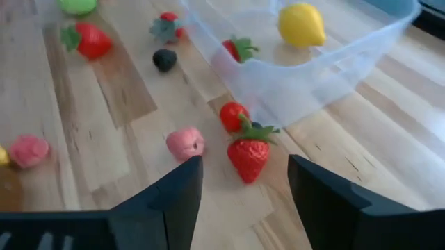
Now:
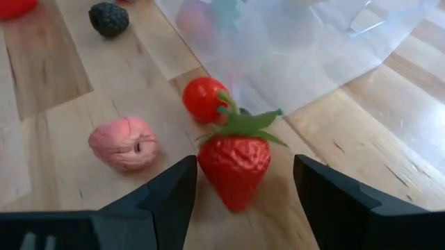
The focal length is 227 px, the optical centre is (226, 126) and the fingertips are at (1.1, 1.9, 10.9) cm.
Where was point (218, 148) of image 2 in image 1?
[241, 145]
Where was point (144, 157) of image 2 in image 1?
[198, 151]
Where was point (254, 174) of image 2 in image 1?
[261, 160]
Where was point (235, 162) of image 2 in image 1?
[251, 153]
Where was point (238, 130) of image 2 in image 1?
[251, 136]
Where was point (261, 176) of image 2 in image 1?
[265, 161]
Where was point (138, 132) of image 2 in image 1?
[196, 137]
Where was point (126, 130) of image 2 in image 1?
[190, 136]
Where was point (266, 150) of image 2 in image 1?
[267, 147]
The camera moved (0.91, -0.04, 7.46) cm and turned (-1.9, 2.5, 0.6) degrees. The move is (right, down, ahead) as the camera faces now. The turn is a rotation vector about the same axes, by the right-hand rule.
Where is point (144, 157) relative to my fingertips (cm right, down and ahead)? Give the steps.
Same point in image 1: (198, 151)
Lens distortion: small
Corrected for the turn = (198, 151) rotated by (1.9, -2.5, -0.6) degrees = (188, 144)
Shift in x = 188 - 144 = 44 px
Pixels from centre = 188 - 226 = -38 px
Depth = (focal length * move right - pixels from centre * move ahead) / shift = (227 * 0.91 - (-38) * 7.46) / 44 = (206.57 - (-283.48)) / 44 = 490.05 / 44 = 11.1 cm
Right of the camera = (x - centre x) * depth / focal length = (144 - 226) * 11.1 / 227 = -4.0 cm
Down from the camera = (y - centre y) * depth / focal length = (157 - 126) * 11.1 / 227 = 1.5 cm
From the fingertips = (right, down, depth) - fingertips = (-4.0, 1.5, 11.1) - (1.1, 1.9, 10.9) = (-5.1, -0.4, 0.2) cm
Between the fingers? no
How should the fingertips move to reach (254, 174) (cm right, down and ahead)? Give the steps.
Same point in image 1: (261, 160)
Lens distortion: small
Corrected for the turn = (261, 160) rotated by (1.9, -2.5, -0.6) degrees = (251, 152)
Shift in y = 152 - 174 = -22 px
Pixels from centre = 152 - 126 = 26 px
Depth = (focal length * move down - pixels from centre * move ahead) / shift = (227 * (-0.04) - 26 * 7.46) / (-22) = (-9.08 - 193.96) / (-22) = -203.04 / (-22) = 9.2 cm
Right of the camera = (x - centre x) * depth / focal length = (254 - 226) * 9.2 / 227 = 1.1 cm
Down from the camera = (y - centre y) * depth / focal length = (174 - 126) * 9.2 / 227 = 1.9 cm
From the fingertips = (right, down, depth) - fingertips = (1.1, 1.9, 9.2) - (1.1, 1.9, 10.9) = (0.0, 0.0, -1.7) cm
Between the fingers? yes
